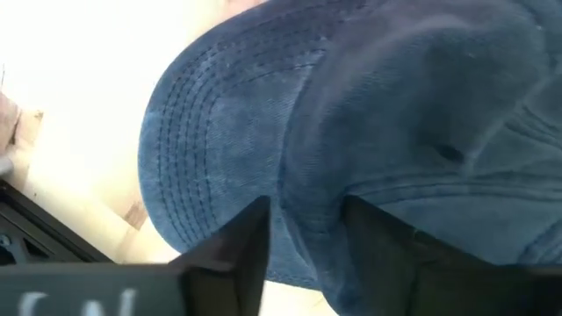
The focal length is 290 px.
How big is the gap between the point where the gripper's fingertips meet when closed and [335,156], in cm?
2.4

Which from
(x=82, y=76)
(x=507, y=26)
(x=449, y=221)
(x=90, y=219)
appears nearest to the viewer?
(x=507, y=26)

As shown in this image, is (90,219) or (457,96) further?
(90,219)

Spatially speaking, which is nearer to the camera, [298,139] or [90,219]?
[298,139]

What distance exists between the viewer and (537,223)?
0.387 feet

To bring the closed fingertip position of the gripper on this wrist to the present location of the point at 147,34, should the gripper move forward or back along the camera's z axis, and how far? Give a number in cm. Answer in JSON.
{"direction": "forward", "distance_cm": 4.5}

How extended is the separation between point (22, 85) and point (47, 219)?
10.3 cm

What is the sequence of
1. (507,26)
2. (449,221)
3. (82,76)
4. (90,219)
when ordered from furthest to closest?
(90,219) → (82,76) → (449,221) → (507,26)

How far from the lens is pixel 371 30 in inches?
4.04

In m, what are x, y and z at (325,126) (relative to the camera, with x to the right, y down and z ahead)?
(0.016, -0.013, 0.110)

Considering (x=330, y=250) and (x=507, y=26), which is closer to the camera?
(x=507, y=26)

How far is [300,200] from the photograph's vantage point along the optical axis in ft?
0.39

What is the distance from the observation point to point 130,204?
206mm

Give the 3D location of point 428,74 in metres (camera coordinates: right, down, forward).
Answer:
(0.053, -0.031, 0.102)

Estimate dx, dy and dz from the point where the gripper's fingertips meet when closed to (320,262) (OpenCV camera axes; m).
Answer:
(0.006, 0.025, 0.014)

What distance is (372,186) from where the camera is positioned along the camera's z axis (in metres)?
0.12

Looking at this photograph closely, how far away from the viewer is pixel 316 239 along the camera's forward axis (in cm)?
12.2

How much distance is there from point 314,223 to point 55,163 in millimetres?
202

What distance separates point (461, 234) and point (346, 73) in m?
0.09

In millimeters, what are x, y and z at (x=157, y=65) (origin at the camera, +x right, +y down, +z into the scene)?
(-71, -54, 159)

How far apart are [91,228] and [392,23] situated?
24.7cm

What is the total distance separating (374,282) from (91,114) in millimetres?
193

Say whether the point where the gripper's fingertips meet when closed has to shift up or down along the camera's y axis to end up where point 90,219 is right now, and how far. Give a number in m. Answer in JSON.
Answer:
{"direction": "down", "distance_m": 0.027}

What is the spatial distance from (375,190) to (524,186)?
60mm

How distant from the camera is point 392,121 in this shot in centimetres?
11.0

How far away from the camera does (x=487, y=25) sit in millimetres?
94

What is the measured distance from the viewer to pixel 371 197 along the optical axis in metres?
0.12
